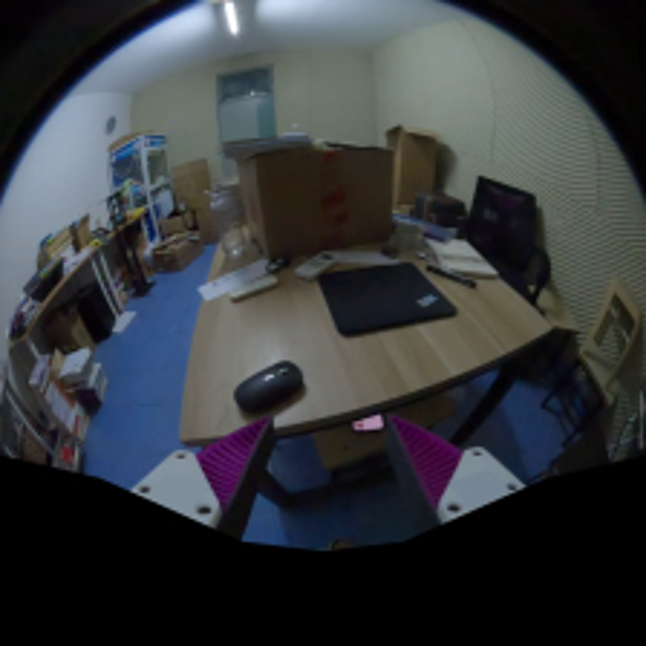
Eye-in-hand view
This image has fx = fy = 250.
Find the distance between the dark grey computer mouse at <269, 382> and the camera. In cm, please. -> 32.7 centimeters
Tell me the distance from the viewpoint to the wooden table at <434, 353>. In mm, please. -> 392 millimeters
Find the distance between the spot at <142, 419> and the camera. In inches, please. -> 40.6 inches
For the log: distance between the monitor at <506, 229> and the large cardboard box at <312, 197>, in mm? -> 1342 millimeters
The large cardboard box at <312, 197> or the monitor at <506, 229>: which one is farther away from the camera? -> the monitor
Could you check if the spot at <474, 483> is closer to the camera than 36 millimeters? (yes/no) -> no
